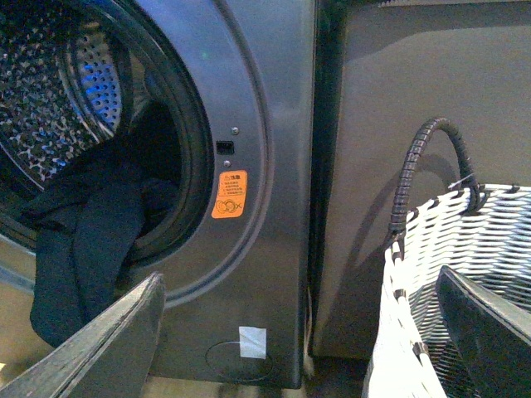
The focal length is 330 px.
> A robot ignoring depth compares the image sizes of the white tag at [253, 337] and the looped handle at [437, 123]. Would it overestimate or underestimate the true size of the looped handle at [437, 123] relative to the white tag at [253, 337]? Format: JSON
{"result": "overestimate"}
> If you swept your eyes up from the bottom edge of the picture, which of the white tag at [253, 337] or the orange sticker at [229, 206] would you come to first? Format: JSON
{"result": "the white tag"}
> Suppose a calibration error shifted a marker from the looped handle at [437, 123] to the orange sticker at [229, 206]. In which direction is the shift, right or left? Format: JSON
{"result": "left"}
